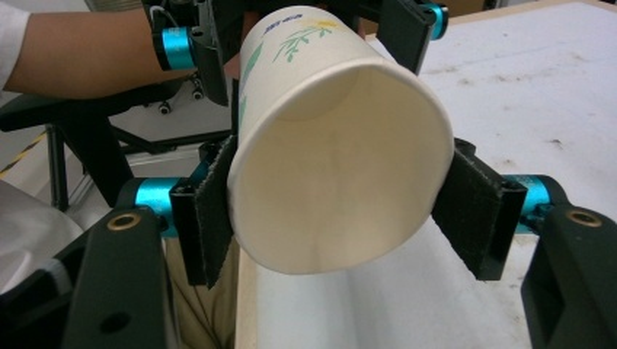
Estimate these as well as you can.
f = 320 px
[INFO] the point at (406, 151) z-depth: 10.0cm
[INFO] range to the point at (57, 82): 32.3cm
[INFO] depth reading for the point at (520, 28): 44.7cm
[INFO] how much farther the point at (486, 89) is than the point at (61, 239): 4.9cm
[INFO] the point at (341, 61) depth (from camera): 6.8cm
[INFO] the point at (153, 275) range from camera: 5.4cm
[INFO] measured distance the point at (520, 28) to the point at (61, 239): 61.7cm
